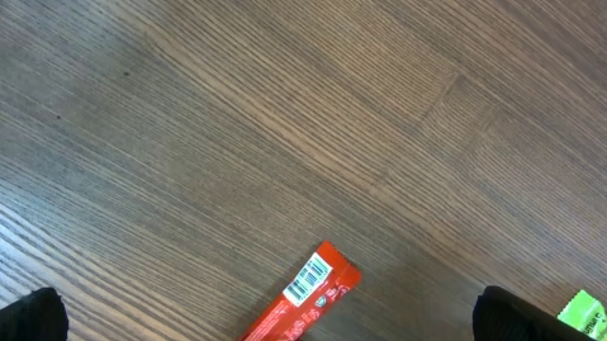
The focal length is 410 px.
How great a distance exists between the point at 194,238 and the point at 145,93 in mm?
91

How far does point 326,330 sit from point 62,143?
20.0 cm

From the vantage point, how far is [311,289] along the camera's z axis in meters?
0.26

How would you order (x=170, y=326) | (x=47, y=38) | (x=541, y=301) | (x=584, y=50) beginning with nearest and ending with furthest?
(x=47, y=38) → (x=170, y=326) → (x=584, y=50) → (x=541, y=301)

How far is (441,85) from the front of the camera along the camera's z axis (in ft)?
0.86

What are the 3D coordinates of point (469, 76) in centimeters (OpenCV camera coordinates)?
(10.3, -5.9, 26.4)

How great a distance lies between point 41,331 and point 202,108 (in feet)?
0.56

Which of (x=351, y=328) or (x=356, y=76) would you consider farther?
(x=351, y=328)

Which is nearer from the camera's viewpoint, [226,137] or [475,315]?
[475,315]

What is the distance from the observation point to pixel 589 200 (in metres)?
0.29

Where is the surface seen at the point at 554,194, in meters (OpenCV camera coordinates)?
(0.168, 0.016, 0.287)

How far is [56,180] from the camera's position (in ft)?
0.75

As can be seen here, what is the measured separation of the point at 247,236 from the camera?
25.3 centimetres

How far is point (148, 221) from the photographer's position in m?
0.24

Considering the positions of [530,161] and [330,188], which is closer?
[330,188]

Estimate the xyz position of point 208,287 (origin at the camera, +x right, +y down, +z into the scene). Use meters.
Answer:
(-0.060, 0.073, 0.254)

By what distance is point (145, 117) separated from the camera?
0.23 metres

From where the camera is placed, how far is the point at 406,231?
0.27 meters

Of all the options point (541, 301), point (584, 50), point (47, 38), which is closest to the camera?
point (47, 38)

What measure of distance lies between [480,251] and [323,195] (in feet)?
0.38

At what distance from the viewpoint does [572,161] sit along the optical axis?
28.6 centimetres

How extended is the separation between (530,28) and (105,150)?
0.27 m

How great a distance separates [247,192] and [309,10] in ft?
0.37
